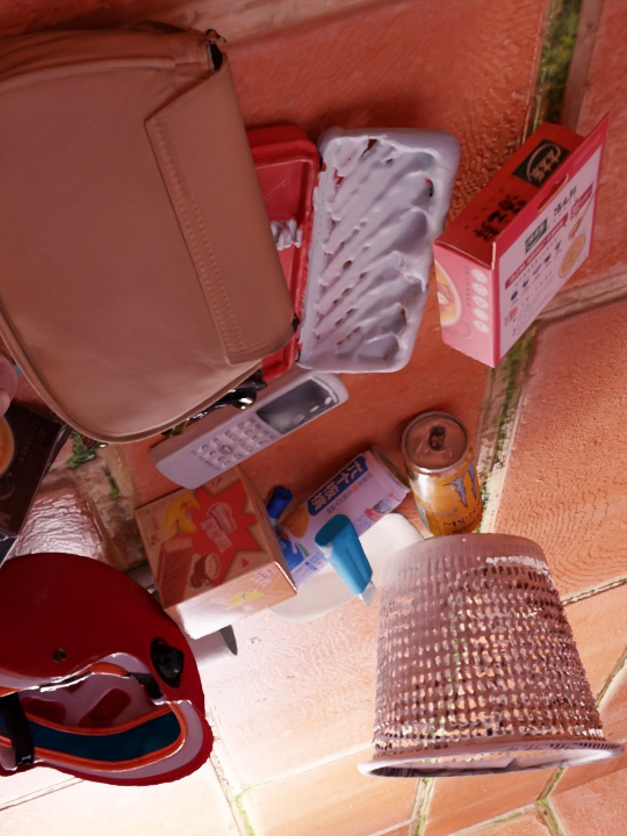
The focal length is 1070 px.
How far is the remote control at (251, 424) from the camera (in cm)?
78.5
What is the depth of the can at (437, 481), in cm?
91.7
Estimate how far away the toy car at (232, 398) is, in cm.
66.1
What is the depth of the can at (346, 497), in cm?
89.5
